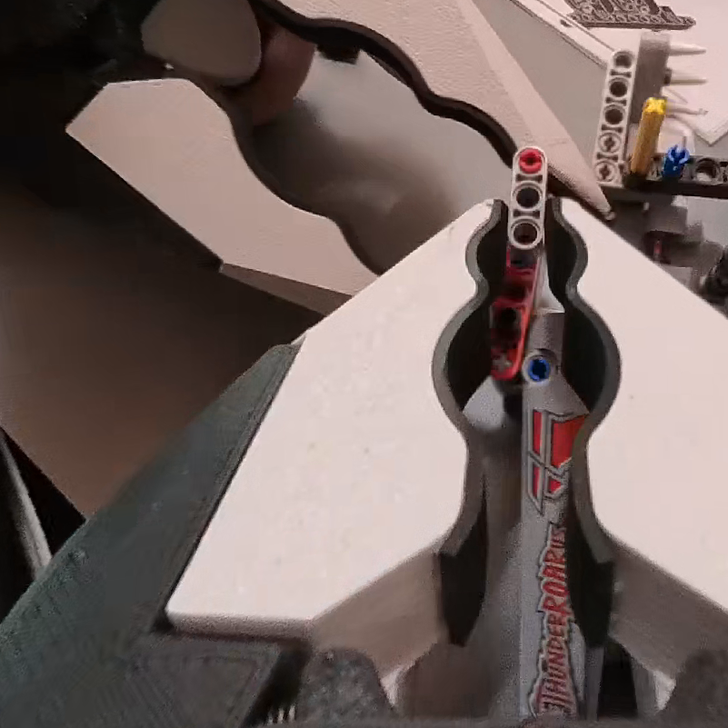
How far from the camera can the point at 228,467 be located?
0.276 ft

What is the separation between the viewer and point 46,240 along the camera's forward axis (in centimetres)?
25.7

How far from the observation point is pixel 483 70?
5.97 inches

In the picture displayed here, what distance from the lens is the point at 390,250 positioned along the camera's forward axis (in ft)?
0.75

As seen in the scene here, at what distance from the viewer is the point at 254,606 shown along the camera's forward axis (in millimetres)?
71

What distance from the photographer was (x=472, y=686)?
17.7cm

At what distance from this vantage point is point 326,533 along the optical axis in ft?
0.25

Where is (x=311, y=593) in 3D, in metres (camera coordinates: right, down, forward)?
(-0.003, 0.020, 0.071)

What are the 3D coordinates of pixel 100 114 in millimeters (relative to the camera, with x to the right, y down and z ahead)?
(-52, -53, 163)

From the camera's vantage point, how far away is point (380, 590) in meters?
0.07

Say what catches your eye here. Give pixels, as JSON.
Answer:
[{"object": "red-and-grey lego assembly", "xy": [522, 286]}]
